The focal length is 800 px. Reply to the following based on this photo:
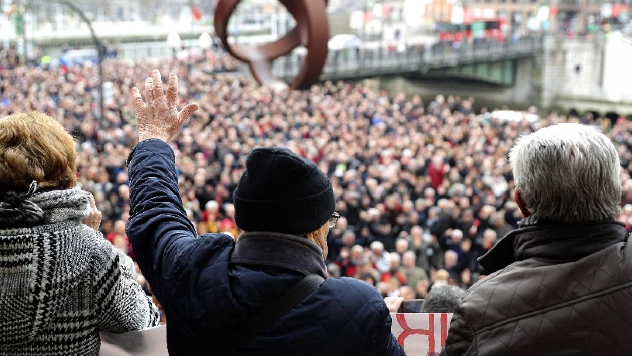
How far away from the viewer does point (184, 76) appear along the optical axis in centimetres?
2282

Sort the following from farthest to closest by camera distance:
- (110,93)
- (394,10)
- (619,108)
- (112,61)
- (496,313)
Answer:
(394,10), (619,108), (112,61), (110,93), (496,313)

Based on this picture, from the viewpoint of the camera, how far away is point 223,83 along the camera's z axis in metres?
22.2

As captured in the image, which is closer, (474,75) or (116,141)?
(116,141)

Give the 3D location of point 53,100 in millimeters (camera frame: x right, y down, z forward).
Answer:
(-5926, -1741, 18135)

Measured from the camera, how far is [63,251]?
67.6 inches

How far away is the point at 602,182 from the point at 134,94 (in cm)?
122

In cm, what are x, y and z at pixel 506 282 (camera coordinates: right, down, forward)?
(39, 21, 163)

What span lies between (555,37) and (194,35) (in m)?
30.7

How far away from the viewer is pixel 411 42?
56025mm

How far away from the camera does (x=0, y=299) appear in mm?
1694

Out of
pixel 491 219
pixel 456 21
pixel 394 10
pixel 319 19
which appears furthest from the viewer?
pixel 394 10

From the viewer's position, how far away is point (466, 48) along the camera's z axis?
39653 mm

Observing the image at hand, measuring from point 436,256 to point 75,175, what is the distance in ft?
22.9

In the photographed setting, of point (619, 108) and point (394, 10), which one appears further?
point (394, 10)

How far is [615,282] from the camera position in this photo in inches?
62.8

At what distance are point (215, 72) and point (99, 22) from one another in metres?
41.3

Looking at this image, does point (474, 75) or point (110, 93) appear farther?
point (474, 75)

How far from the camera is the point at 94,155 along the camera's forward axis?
11425 mm

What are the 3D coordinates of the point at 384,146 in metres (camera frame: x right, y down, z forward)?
(1.21, -0.56, 14.11)

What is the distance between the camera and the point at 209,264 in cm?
171

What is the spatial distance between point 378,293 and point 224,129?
12830mm

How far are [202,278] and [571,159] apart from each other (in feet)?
2.63
